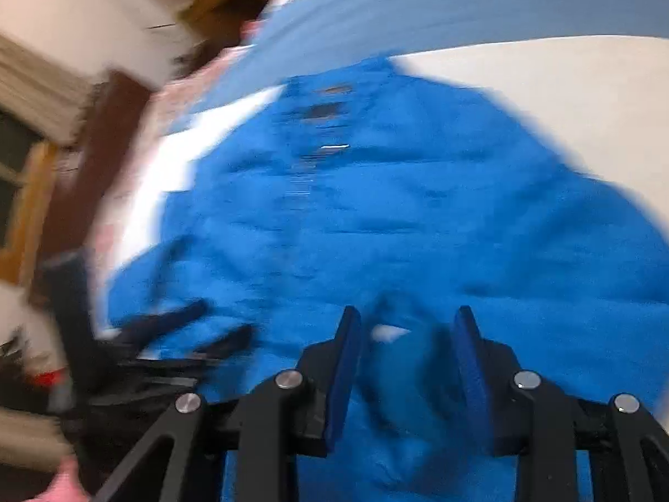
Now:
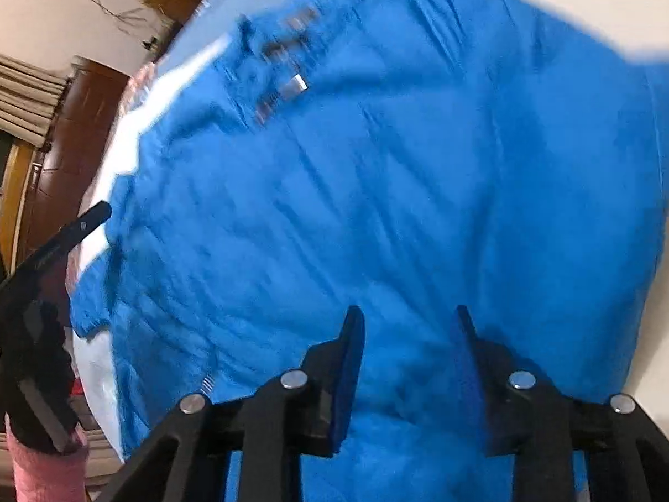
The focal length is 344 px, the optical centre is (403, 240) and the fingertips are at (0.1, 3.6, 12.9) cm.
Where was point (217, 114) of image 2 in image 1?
[266, 158]
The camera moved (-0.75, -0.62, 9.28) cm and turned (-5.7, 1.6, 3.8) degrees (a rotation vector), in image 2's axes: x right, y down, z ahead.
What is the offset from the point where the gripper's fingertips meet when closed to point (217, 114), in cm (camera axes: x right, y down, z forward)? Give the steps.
Match in image 1: (266, 158)
Lens distortion: too large to triangulate
Estimated depth: about 26.1 cm
Right of the camera: about -16.7 cm
Down from the camera: about -11.4 cm
Offset = (right, down, depth) - fingertips = (-16.7, -11.4, 26.1) - (0.1, 3.6, 12.9) = (-16.8, -15.0, 13.2) cm
Between the fingers? no
